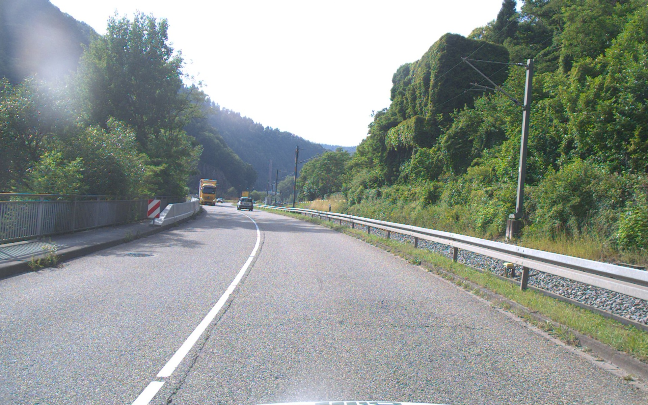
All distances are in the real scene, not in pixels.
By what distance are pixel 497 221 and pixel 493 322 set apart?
18.9 meters

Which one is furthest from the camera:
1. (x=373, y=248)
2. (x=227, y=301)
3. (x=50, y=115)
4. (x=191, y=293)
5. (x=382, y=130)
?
(x=382, y=130)

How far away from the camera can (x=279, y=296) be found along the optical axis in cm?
872

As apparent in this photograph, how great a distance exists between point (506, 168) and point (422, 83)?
918 inches

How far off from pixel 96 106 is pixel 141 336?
120 ft

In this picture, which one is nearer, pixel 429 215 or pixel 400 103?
pixel 429 215

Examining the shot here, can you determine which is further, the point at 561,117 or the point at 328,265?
the point at 561,117

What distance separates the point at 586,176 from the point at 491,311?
13.9 metres

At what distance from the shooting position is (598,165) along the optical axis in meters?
22.7

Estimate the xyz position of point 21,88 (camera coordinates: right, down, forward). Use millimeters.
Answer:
(-12385, -4238, 21920)

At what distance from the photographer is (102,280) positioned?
9.94m

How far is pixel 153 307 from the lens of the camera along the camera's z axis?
767 centimetres

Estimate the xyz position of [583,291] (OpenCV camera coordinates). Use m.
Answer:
(4.56, 1.58, 9.77)

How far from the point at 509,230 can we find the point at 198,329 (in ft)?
63.5

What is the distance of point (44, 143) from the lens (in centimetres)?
2290

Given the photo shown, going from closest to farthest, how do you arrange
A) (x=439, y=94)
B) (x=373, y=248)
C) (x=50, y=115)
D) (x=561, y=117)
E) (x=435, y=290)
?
1. (x=435, y=290)
2. (x=373, y=248)
3. (x=50, y=115)
4. (x=561, y=117)
5. (x=439, y=94)

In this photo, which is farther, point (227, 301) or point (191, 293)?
point (191, 293)

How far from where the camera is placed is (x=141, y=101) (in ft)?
146

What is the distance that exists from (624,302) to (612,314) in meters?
0.89

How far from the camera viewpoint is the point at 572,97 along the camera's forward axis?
76.7 feet

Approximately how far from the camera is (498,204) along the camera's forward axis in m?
26.4

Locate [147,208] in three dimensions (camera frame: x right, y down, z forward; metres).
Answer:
(-7.75, 0.39, 23.25)

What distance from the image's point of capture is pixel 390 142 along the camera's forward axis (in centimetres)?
5863
